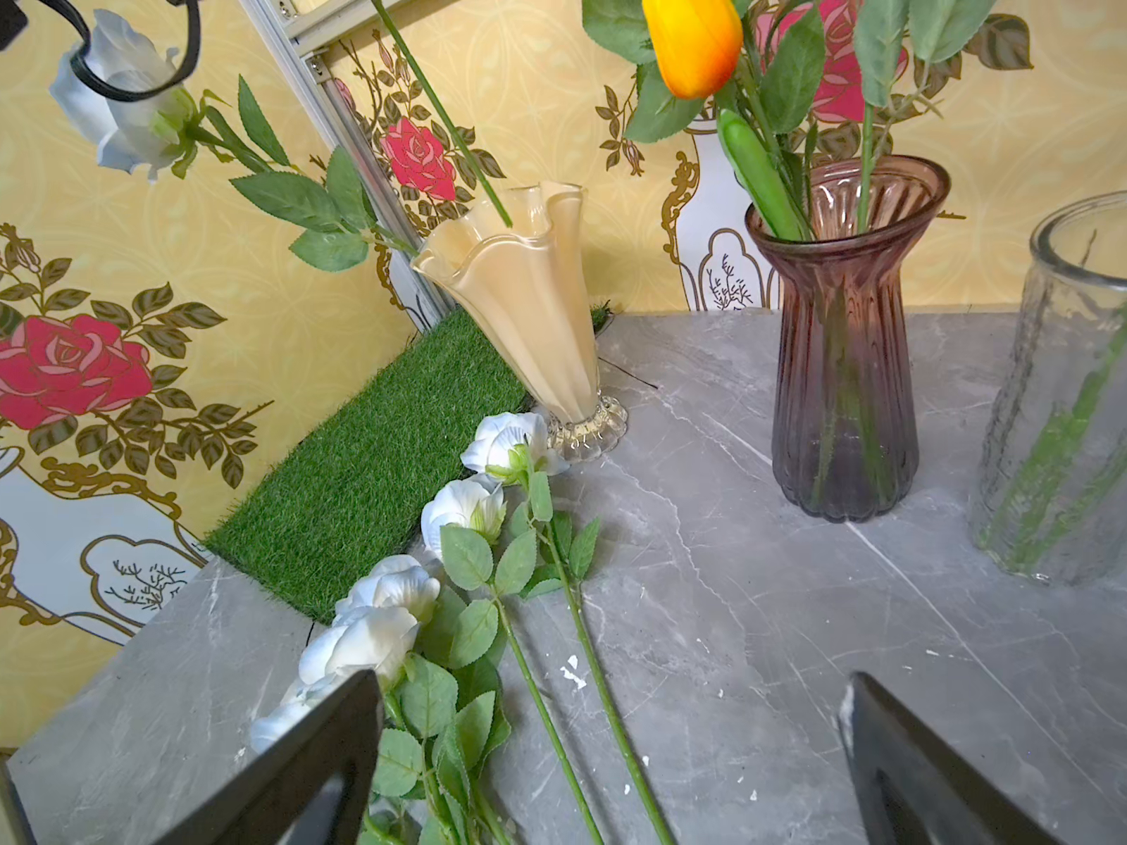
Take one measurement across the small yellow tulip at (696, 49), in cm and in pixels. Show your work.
Physical size ≈ 3.4 cm
Edge pixels: (654, 49), (741, 49)
Size in the image = 741 - 654 = 87 px
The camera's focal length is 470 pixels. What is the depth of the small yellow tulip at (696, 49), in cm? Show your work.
Distance from the camera = focal length · physical size / size in the image = 470 · 3.4 / 87 = 18.4 cm
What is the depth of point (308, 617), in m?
0.455
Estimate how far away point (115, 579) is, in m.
0.539
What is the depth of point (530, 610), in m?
0.392
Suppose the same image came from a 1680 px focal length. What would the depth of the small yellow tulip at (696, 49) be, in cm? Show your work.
Distance from the camera = focal length · physical size / size in the image = 1680 · 3.4 / 87 = 65.7 cm
